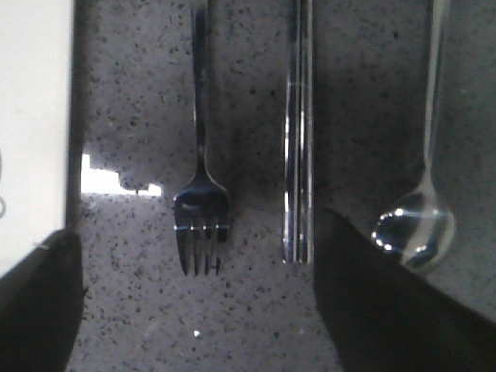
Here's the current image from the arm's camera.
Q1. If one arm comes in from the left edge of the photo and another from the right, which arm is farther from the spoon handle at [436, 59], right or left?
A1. left

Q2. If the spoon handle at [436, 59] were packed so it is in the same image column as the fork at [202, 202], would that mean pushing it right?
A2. no

